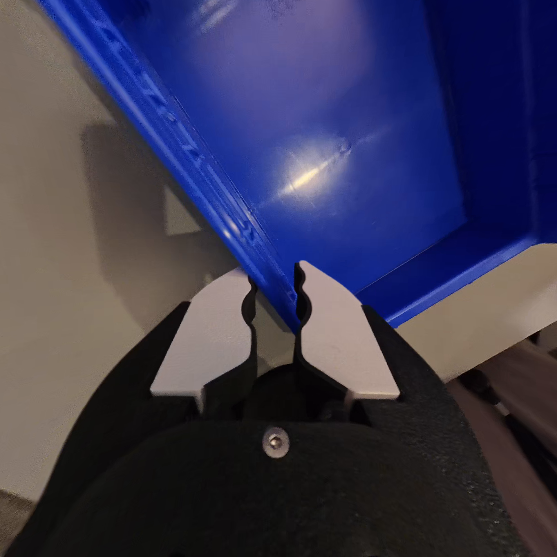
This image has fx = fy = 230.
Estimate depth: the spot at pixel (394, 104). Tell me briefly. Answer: The estimated depth of the spot at pixel (394, 104) from the camera is 18 centimeters.
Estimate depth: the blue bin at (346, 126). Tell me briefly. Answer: The estimated depth of the blue bin at (346, 126) from the camera is 18 centimeters.
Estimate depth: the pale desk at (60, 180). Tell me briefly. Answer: The estimated depth of the pale desk at (60, 180) from the camera is 16 centimeters.
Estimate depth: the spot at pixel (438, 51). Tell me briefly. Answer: The estimated depth of the spot at pixel (438, 51) from the camera is 17 centimeters.
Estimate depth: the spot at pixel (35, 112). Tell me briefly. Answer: The estimated depth of the spot at pixel (35, 112) from the camera is 15 centimeters.
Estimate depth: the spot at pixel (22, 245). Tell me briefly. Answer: The estimated depth of the spot at pixel (22, 245) from the camera is 18 centimeters.
